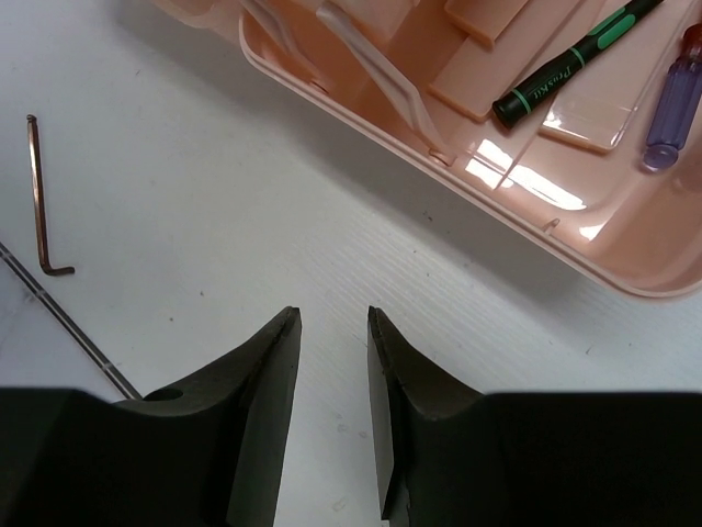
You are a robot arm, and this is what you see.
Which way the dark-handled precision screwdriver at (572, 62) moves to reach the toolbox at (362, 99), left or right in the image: left.
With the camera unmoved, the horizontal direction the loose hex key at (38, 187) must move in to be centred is right.
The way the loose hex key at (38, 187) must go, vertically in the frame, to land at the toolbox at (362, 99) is up.
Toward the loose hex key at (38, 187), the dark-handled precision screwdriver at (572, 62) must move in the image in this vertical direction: down.
